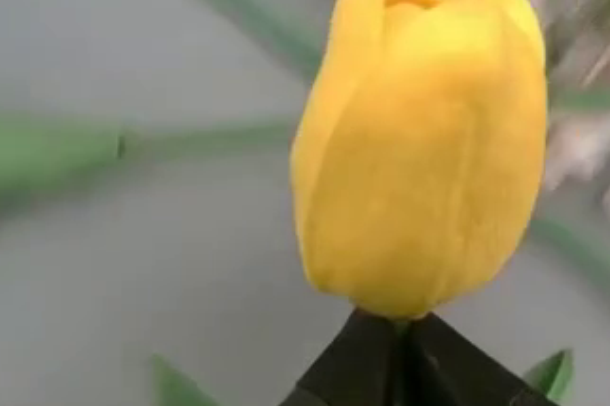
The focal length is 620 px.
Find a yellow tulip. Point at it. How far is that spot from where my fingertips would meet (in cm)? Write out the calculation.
Where the fingertips would meet: at (396, 341), depth ≈ 11.0 cm
Yellow tulip: at (419, 128), depth ≈ 8.0 cm
Ahead = object depth - fingertip depth = 8.0 - 11.0 = -3.0 cm
Right of the fingertips ≈ 0.0 cm
Down from the fingertips ≈ -3.3 cm
Straight-line distance = sqrt(ahead^2 + right^2 + down^2) = sqrt((-3.0)^2 + 0.0^2 + (-3.3)^2) = 4.5 cm
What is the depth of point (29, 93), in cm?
15.5
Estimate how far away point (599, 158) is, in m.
0.17
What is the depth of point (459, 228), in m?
0.09
